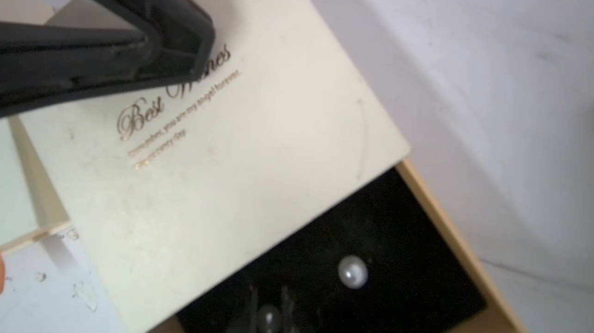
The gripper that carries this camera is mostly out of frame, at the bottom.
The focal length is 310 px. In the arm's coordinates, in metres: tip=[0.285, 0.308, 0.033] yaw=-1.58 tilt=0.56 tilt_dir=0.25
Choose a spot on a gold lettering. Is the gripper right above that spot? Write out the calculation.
Gold lettering: pixel (146, 117)
Where the gripper would land: (275, 299)
Offset right in the image ≈ -0.035 m
Offset up in the image ≈ 0.055 m
Image right, in the arm's axes = (cos(yaw), sin(yaw)) = (cos(-1.58), sin(-1.58)) = (-0.009, -1.000)
Image up, in the arm's axes = (-sin(yaw), cos(yaw)) = (1.000, -0.009)
Move = offset right · image right + offset up · image up = -0.035 · (-0.009, -1.000) + 0.055 · (1.000, -0.009) = (0.055, 0.035) m
New position = tip + move = (0.285, 0.308) + (0.055, 0.035) = (0.340, 0.343) m
Length of the move = √(0.055² + 0.035²) = 0.065 m
Lined up (within 0.02 m)? 0.065 ≥ 0.02, so no
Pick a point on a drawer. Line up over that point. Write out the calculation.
Drawer: pixel (503, 329)
Where the gripper would land: (275, 299)
Offset right in the image ≈ 0.061 m
Offset up in the image ≈ 0.004 m
Image right, in the arm's axes = (cos(yaw), sin(yaw)) = (cos(-1.58), sin(-1.58)) = (-0.009, -1.000)
Image up, in the arm's axes = (-sin(yaw), cos(yaw)) = (1.000, -0.009)
Move = offset right · image right + offset up · image up = 0.061 · (-0.009, -1.000) + 0.004 · (1.000, -0.009) = (0.003, -0.061) m
New position = tip + move = (0.285, 0.308) + (0.003, -0.061) = (0.288, 0.247) m
Length of the move = √(0.003² + (-0.061)²) = 0.061 m
Lined up before the move (within 0.02 m)? 0.061 ≥ 0.02, so no
